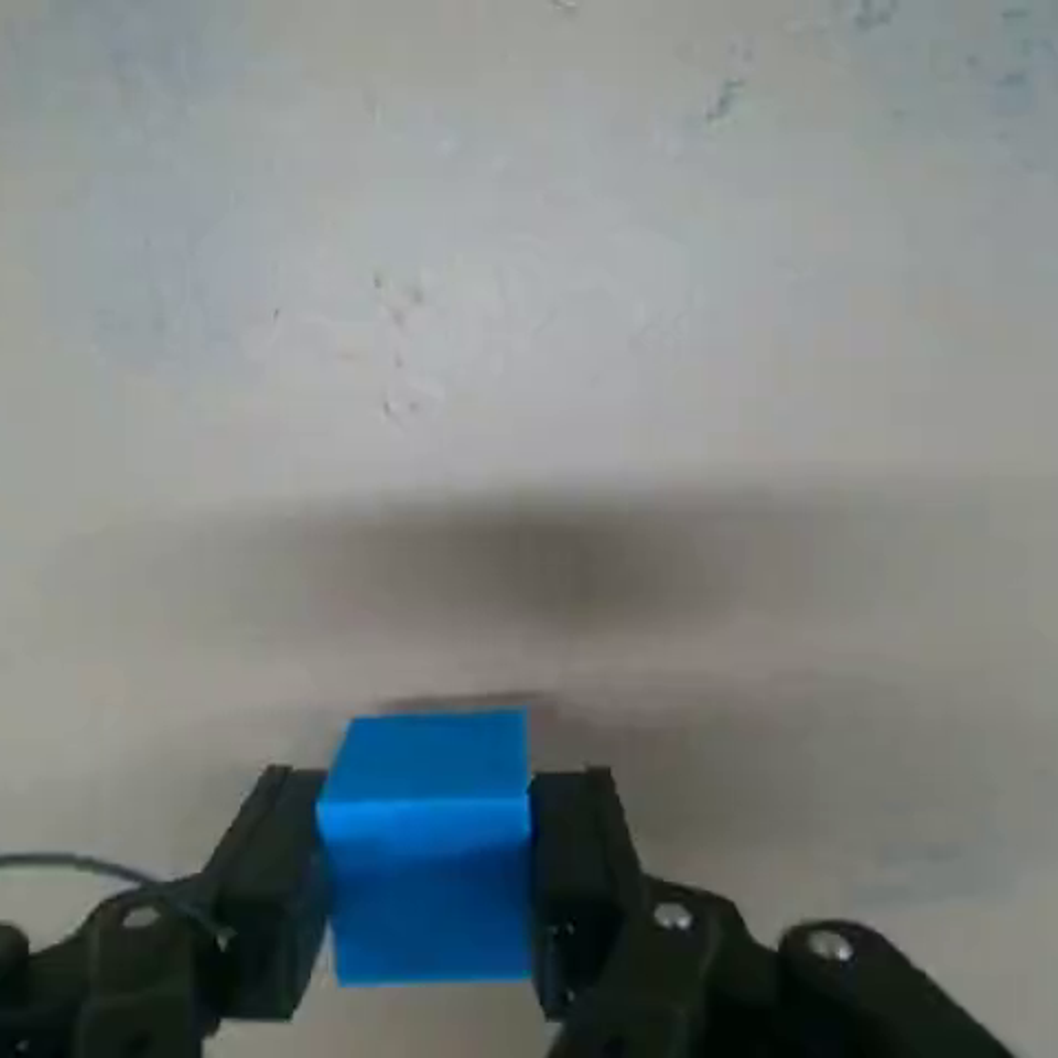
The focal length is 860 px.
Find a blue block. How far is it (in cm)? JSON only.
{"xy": [426, 805], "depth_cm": 12.4}
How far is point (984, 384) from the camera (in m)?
0.182
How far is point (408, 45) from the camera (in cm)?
17.6
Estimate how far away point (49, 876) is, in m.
0.203
